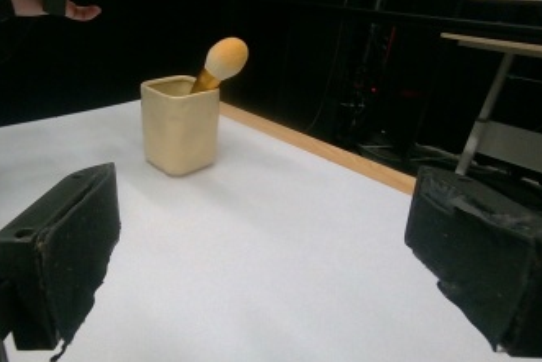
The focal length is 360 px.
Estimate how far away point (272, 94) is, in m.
1.718
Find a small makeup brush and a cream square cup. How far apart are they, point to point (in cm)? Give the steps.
Small makeup brush: at (228, 53), depth ≈ 41.0 cm
Cream square cup: at (177, 112), depth ≈ 41.1 cm
Offset across the image ≈ 9.0 cm
Depth offset = 41.1 - 41.0 = 0.1 cm
Total distance = √(offset across the image² + depth offset²) = √(9.0² + 0.1²) = 9.0 cm
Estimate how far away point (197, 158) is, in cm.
46.0
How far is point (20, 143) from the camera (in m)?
0.525
